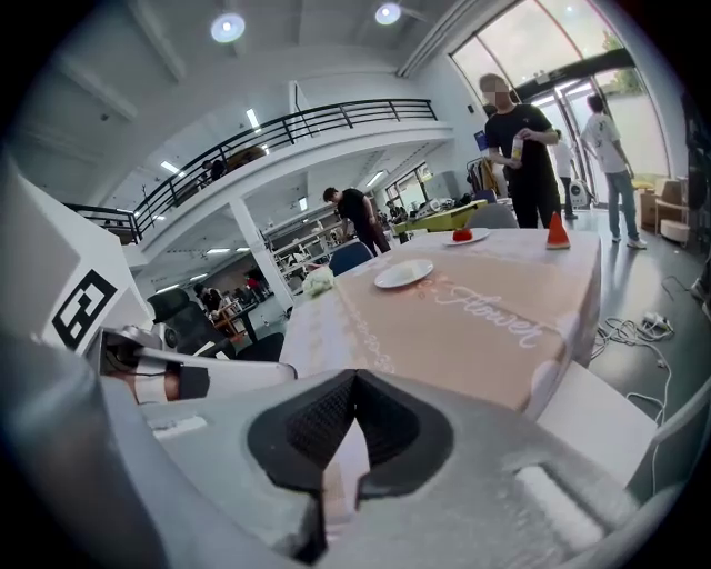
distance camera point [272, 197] 342.3 centimeters.
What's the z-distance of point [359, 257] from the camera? 115.1 centimeters.
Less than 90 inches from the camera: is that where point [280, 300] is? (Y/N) N.
